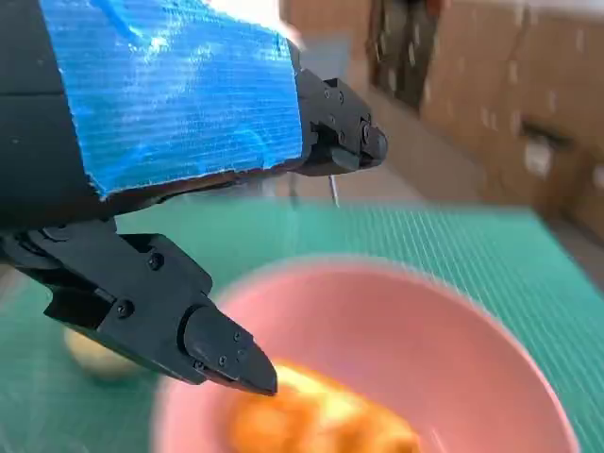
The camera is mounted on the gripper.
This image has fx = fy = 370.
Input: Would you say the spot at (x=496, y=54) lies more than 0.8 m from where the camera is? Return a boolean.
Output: True
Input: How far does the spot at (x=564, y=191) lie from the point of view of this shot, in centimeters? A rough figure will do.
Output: About 162 cm.
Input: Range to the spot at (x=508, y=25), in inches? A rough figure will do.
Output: About 72 in.
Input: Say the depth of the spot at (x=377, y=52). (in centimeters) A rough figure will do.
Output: About 313 cm.
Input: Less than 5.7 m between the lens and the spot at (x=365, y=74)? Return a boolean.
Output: True
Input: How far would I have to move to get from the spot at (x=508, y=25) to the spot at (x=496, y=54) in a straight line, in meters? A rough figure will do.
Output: About 0.14 m.
